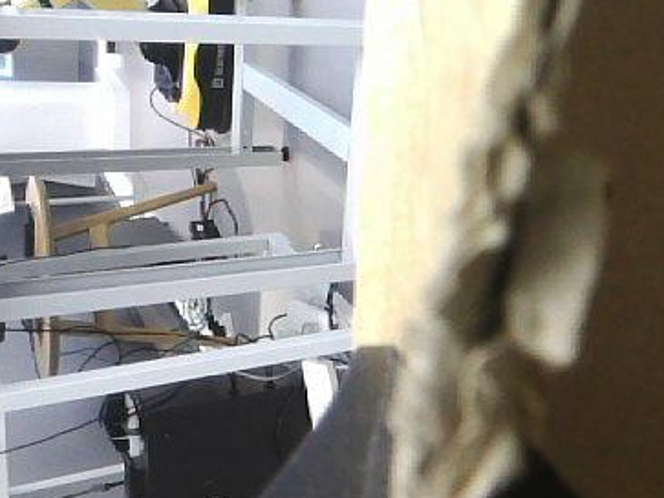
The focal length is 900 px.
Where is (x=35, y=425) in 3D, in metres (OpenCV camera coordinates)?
(-0.733, 0.435, 2.408)

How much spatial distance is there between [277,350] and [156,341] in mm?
1156

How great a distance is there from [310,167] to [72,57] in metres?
2.95

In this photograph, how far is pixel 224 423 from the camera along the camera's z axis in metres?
2.29

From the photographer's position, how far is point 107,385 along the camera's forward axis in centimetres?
199.1

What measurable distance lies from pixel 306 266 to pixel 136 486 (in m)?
0.66

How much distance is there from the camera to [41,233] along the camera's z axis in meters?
3.23

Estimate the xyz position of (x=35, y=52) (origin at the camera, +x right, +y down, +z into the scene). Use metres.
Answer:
(-1.652, -1.111, 5.199)

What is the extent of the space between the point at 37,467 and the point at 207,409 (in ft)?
1.65

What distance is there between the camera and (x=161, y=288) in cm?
210.9

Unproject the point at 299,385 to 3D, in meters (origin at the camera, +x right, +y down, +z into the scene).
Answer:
(-0.081, 0.347, 2.378)

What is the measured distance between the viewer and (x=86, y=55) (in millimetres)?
5334

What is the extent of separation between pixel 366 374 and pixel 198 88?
3275 millimetres

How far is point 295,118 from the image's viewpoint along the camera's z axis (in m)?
2.70

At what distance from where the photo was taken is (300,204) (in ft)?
9.68

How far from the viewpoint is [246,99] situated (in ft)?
10.45

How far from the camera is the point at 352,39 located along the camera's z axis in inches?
82.19
